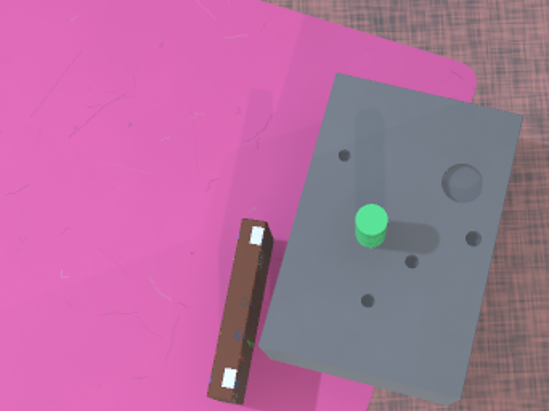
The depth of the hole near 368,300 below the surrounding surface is 6 mm.
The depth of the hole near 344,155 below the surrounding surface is 5 mm.
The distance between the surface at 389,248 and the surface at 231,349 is 104 mm.
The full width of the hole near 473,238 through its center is 9 mm.
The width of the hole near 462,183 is 23 mm.
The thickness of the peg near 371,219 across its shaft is 17 mm.
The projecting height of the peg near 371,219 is 27 mm.
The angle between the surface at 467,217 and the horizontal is 0°.
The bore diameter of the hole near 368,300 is 8 mm.
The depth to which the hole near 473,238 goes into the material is 6 mm.
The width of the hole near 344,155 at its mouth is 7 mm.
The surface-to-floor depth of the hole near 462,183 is 4 mm.
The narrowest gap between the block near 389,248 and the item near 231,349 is 11 mm.
